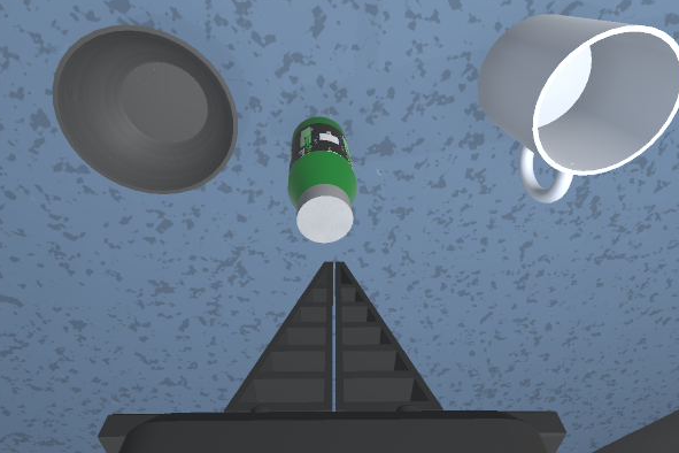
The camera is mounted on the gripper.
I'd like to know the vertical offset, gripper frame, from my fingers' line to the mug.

From the hand camera's perspective, the mug is offset from the gripper centerline by 1.8 cm up.

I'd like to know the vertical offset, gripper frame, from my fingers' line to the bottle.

From the hand camera's perspective, the bottle is offset from the gripper centerline by 0.4 cm up.

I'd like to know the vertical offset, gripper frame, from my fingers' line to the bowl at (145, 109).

From the hand camera's perspective, the bowl is offset from the gripper centerline by 1.6 cm up.

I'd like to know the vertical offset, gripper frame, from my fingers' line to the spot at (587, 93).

From the hand camera's perspective, the spot at (587, 93) is offset from the gripper centerline by 2.2 cm up.

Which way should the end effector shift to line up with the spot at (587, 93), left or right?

Aligning the TCP with the spot at (587, 93) requires a shift to the right.

